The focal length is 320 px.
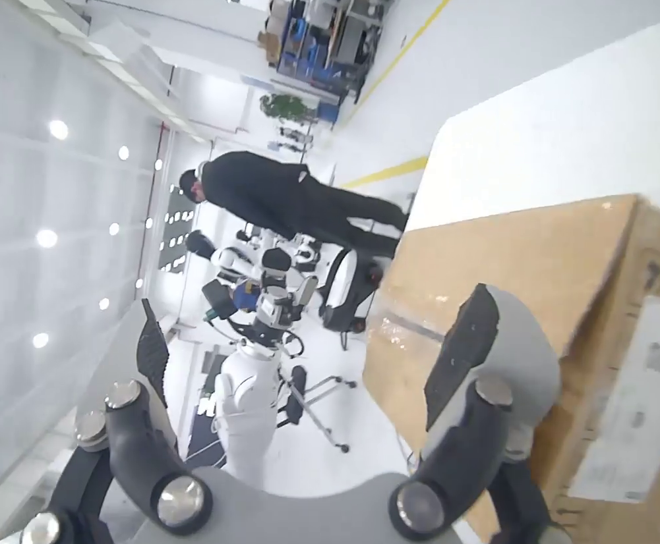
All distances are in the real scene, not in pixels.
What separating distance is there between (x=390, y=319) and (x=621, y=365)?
0.923 ft

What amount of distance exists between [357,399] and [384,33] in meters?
4.849

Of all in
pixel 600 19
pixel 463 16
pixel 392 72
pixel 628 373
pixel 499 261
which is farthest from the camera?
pixel 392 72

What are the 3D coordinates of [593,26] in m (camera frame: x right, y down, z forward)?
(0.958, -0.892, 1.134)

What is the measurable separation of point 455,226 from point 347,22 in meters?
6.115

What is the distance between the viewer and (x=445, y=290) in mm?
330

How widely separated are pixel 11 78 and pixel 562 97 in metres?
5.986

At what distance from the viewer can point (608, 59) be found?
15.00 inches

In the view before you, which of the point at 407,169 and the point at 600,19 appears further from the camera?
the point at 407,169

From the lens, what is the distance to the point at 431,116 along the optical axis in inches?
93.57

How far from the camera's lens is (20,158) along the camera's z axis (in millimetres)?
4036

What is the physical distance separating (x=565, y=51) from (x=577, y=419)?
1.629m

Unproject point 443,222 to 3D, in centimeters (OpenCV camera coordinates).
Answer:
(23.9, -10.6, 70.2)

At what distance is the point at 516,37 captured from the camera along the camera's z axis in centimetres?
158.7

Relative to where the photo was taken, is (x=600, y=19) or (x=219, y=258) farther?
(x=219, y=258)

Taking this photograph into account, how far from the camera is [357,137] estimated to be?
4625mm

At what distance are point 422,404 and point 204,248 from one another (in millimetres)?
2363

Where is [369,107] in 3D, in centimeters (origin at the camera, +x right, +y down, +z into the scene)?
(50.5, -221.4, 438.3)

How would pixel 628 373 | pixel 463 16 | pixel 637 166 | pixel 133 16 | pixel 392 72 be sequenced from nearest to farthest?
pixel 628 373 < pixel 637 166 < pixel 463 16 < pixel 392 72 < pixel 133 16

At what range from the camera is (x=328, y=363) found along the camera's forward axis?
130.84 inches

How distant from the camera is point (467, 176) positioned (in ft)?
2.130

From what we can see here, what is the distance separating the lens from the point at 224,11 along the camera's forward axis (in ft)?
17.746

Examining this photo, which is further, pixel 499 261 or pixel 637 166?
pixel 637 166
